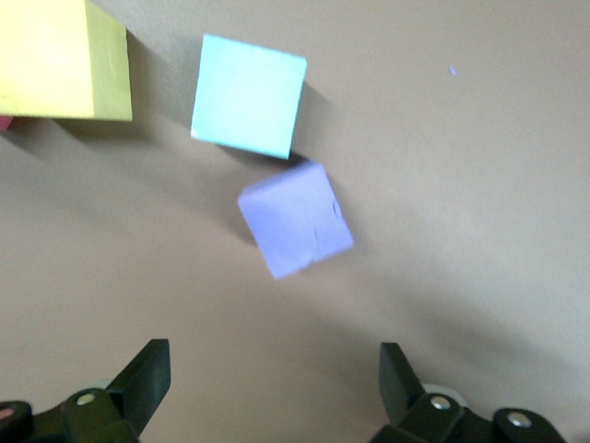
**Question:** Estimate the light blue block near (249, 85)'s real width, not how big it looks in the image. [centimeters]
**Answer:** approximately 6.1 centimeters

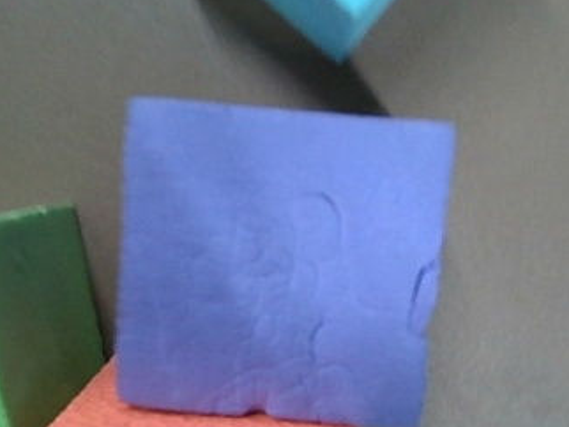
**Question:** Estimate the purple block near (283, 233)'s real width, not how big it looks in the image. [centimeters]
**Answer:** approximately 5.5 centimeters

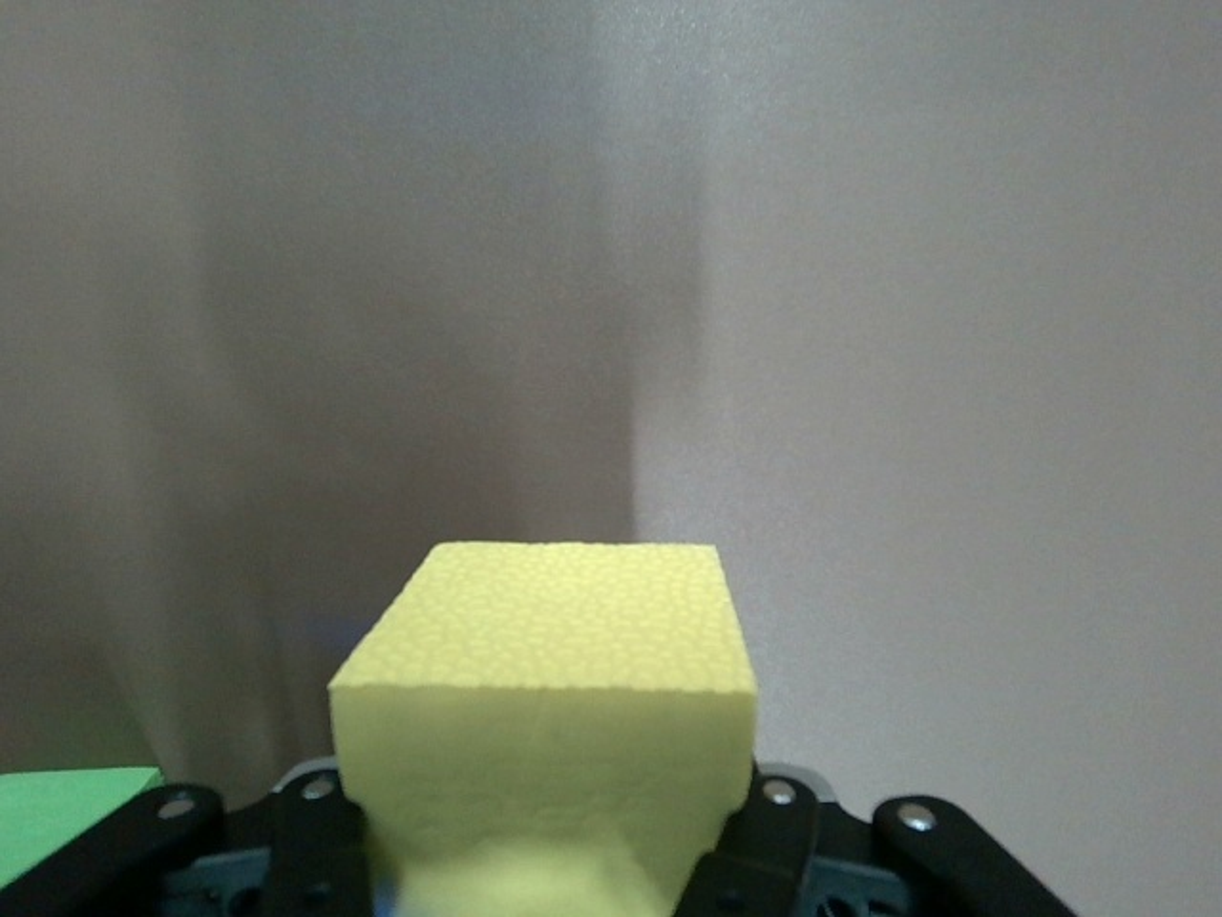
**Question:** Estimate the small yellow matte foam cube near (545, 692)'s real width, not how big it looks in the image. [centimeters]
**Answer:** approximately 5.9 centimeters

